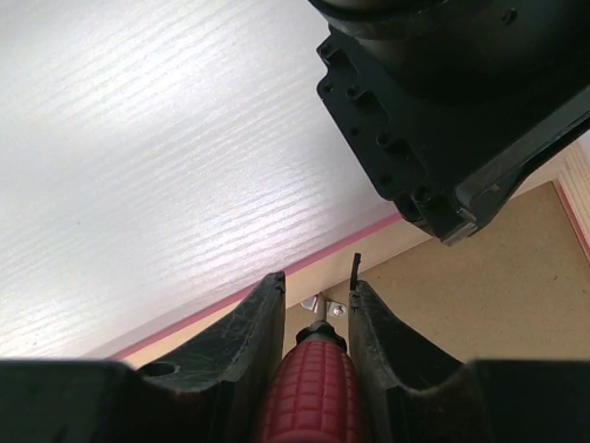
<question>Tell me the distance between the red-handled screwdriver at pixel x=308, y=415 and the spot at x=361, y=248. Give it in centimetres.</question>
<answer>13.6 cm</answer>
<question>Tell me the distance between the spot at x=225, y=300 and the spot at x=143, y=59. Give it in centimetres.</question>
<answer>12.5 cm</answer>
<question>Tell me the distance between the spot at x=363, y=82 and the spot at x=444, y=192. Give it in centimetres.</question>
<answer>4.2 cm</answer>
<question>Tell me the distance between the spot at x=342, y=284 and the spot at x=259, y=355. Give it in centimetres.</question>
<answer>13.3 cm</answer>
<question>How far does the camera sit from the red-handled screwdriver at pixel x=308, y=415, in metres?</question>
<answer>0.079 m</answer>
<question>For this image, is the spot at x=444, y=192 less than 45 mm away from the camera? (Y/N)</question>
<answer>N</answer>
